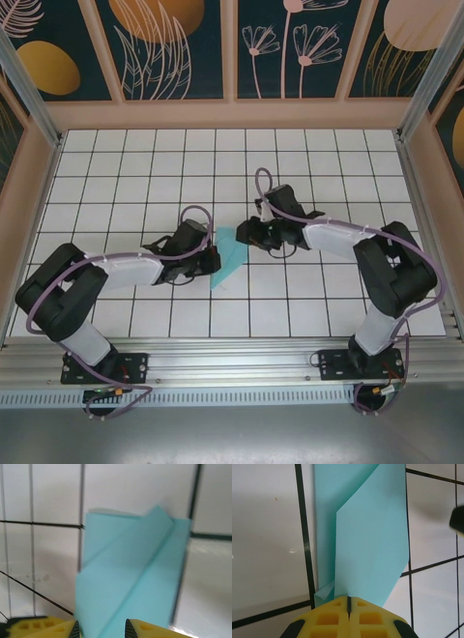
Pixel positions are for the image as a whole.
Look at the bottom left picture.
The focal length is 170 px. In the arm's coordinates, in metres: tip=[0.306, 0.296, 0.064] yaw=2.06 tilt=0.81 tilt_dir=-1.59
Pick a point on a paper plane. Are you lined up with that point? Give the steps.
Paper plane: pixel (133, 572)
Going straight down, the gripper lands at: (147, 604)
Offset right in the picture: about -0.012 m
Offset up in the picture: about 0.024 m
Picture right, in the arm's axes = (cos(yaw), sin(yaw)) = (cos(2.06), sin(2.06)) = (-0.470, 0.883)
Picture up, in the arm's axes = (-sin(yaw), cos(yaw)) = (-0.883, -0.470)
Move = offset right * picture right + offset up * picture up = -0.012 * (-0.470, 0.883) + 0.024 * (-0.883, -0.470) = (-0.016, -0.022) m
Goal = tip + move = (0.306, 0.296) + (-0.016, -0.022) = (0.290, 0.274) m
Distance to move = sqrt((-0.016)^2 + (-0.022)^2) = 0.027 m
Lined up (within 0.02 m)? 0.027 >= 0.02, so no
